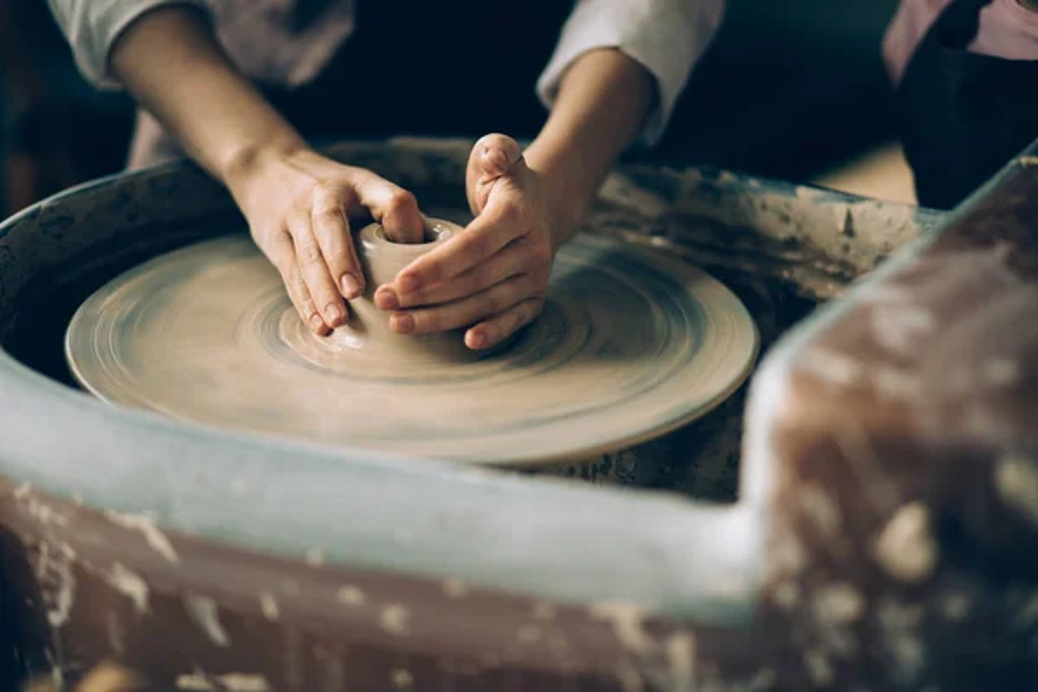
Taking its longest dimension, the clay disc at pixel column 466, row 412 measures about 35.0 cm.
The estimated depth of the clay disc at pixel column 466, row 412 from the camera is 81.0 cm.
